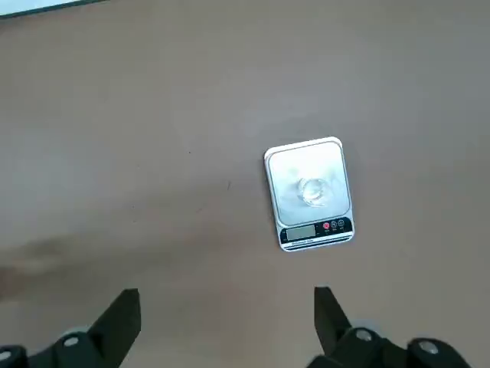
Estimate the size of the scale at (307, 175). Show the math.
Actual span: about 20.5 cm
Opposite edges: (301, 142), (319, 246)
Span in the image = sqrt((319 - 301)^2 + (246 - 142)^2) = 106 px
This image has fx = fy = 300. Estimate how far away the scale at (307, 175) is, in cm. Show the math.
Distance = focal length * actual span / span in the image = 300 * 20.5 / 106 = 58.0 cm
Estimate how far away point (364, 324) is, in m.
0.610
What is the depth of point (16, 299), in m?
0.603
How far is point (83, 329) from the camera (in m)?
0.610
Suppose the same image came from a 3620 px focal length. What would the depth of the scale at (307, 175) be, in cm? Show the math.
Distance = focal length * actual span / span in the image = 3620 * 20.5 / 106 = 700.1 cm
